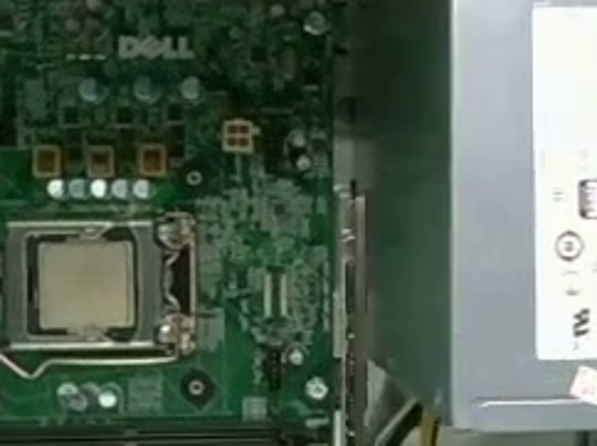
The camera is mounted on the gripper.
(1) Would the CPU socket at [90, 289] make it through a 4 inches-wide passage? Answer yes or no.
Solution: yes
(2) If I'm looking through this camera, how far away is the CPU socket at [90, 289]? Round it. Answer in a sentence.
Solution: The depth of the CPU socket at [90, 289] is 13 inches.
